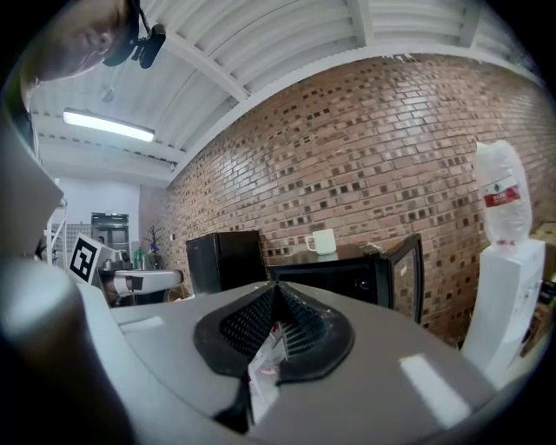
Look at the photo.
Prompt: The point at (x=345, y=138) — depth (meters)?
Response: Around 0.703 meters.

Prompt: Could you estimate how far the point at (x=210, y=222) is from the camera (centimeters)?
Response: Around 130.4 centimeters.

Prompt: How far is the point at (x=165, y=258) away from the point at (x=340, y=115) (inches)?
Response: Around 132.9 inches.

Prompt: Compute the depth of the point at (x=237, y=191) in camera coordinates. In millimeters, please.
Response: Around 1119 millimeters.

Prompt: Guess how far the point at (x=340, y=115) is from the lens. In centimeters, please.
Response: Around 70.9 centimeters.

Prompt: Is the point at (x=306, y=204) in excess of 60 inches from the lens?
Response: No.

